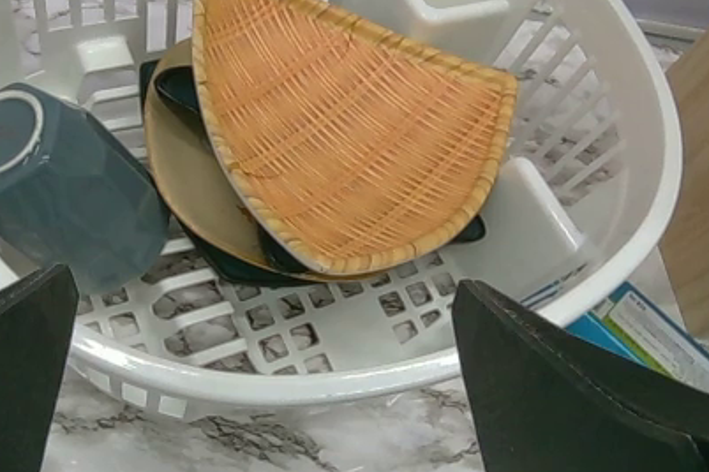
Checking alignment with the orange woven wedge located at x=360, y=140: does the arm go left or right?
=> Easy: right.
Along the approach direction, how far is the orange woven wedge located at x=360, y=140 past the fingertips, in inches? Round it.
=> It's 10 in.
